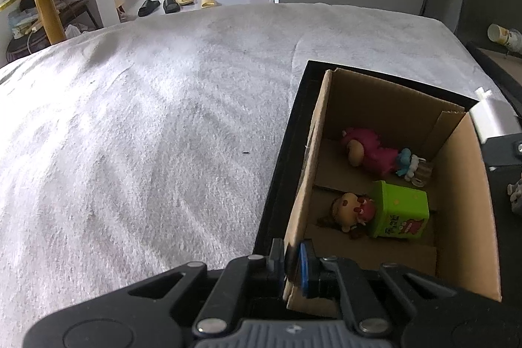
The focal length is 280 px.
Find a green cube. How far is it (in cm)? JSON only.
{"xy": [399, 216], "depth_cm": 19.1}
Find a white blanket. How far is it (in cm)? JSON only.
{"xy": [148, 134], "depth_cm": 29.2}
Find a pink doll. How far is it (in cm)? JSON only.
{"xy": [367, 151], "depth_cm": 24.3}
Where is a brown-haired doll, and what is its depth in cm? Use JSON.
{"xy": [346, 210], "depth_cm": 20.5}
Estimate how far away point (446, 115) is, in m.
0.220
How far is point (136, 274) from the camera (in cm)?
20.1
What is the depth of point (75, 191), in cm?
24.3
